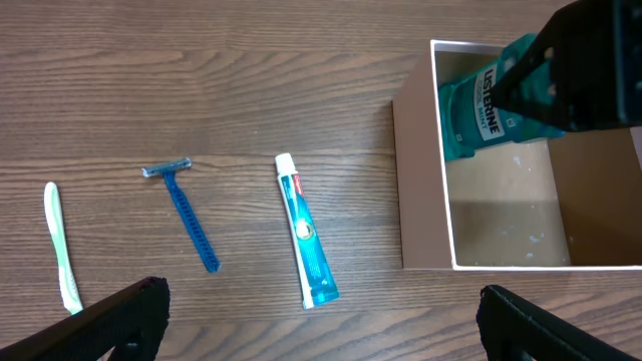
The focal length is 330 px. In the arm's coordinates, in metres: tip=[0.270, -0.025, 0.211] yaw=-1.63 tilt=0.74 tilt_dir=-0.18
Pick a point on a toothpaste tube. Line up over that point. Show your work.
Toothpaste tube: pixel (319, 290)
Going straight down, the gripper lands at: (294, 281)
Error right in the picture ≈ 0.023 m
Error up in the picture ≈ -0.008 m
Picture right, in the arm's axes = (cos(yaw), sin(yaw)) = (cos(-1.63), sin(-1.63)) = (-0.059, -0.998)
Picture up, in the arm's axes = (-sin(yaw), cos(yaw)) = (0.998, -0.059)
Move = error right · picture right + error up · picture up = 0.023 · (-0.059, -0.998) + (-0.008) · (0.998, -0.059) = (-0.009, -0.022) m
Target = tip + move = (0.270, -0.025) + (-0.009, -0.022) = (0.261, -0.047) m
Distance to move = √((-0.009)² + (-0.022)²) = 0.024 m
Already lined up (within 0.02 m)? 0.024 ≥ 0.02, so no
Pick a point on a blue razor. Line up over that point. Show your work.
Blue razor: pixel (168, 168)
Going straight down, the gripper lands at: (294, 281)
Error right in the picture ≈ -0.122 m
Error up in the picture ≈ 0.100 m
Picture right, in the arm's axes = (cos(yaw), sin(yaw)) = (cos(-1.63), sin(-1.63)) = (-0.059, -0.998)
Picture up, in the arm's axes = (-sin(yaw), cos(yaw)) = (0.998, -0.059)
Move = error right · picture right + error up · picture up = -0.122 · (-0.059, -0.998) + 0.100 · (0.998, -0.059) = (0.107, 0.116) m
Target = tip + move = (0.270, -0.025) + (0.107, 0.116) = (0.377, 0.091) m
Distance to move = √(0.107² + 0.116²) = 0.158 m
Already lined up (within 0.02 m)? 0.158 ≥ 0.02, so no
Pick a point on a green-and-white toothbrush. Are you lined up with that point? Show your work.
Green-and-white toothbrush: pixel (72, 302)
Going straight down, the gripper lands at: (294, 281)
Error right in the picture ≈ -0.187 m
Error up in the picture ≈ -0.019 m
Picture right, in the arm's axes = (cos(yaw), sin(yaw)) = (cos(-1.63), sin(-1.63)) = (-0.059, -0.998)
Picture up, in the arm's axes = (-sin(yaw), cos(yaw)) = (0.998, -0.059)
Move = error right · picture right + error up · picture up = -0.187 · (-0.059, -0.998) + (-0.019) · (0.998, -0.059) = (-0.008, 0.188) m
Target = tip + move = (0.270, -0.025) + (-0.008, 0.188) = (0.262, 0.163) m
Distance to move = √((-0.008)² + 0.188²) = 0.188 m
Lined up (within 0.02 m)? 0.188 ≥ 0.02, so no
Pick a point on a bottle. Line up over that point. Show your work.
Bottle: pixel (479, 125)
Going straight down, the gripper lands at: (294, 281)
Error right in the picture ≈ 0.144 m
Error up in the picture ≈ 0.124 m
Picture right, in the arm's axes = (cos(yaw), sin(yaw)) = (cos(-1.63), sin(-1.63)) = (-0.059, -0.998)
Picture up, in the arm's axes = (-sin(yaw), cos(yaw)) = (0.998, -0.059)
Move = error right · picture right + error up · picture up = 0.144 · (-0.059, -0.998) + 0.124 · (0.998, -0.059) = (0.115, -0.151) m
Target = tip + move = (0.270, -0.025) + (0.115, -0.151) = (0.385, -0.176) m
Distance to move = √(0.115² + (-0.151)²) = 0.190 m
Already lined up (within 0.02 m)? 0.190 ≥ 0.02, so no
